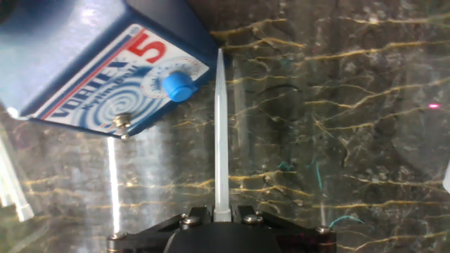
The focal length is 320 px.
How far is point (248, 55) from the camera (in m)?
0.30
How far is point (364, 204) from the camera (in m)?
0.32
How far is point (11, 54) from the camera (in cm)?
19.8
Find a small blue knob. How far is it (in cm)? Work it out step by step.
Position in the image: (178, 85)
Endpoints: (171, 73), (187, 98)
Apparent span = √((187 - 171)² + (98 - 73)²) = 30 px
True span ≈ 2.3 cm
Depth = focal length · true span / apparent span = 320 · 2.3 / 30 = 24.5 cm
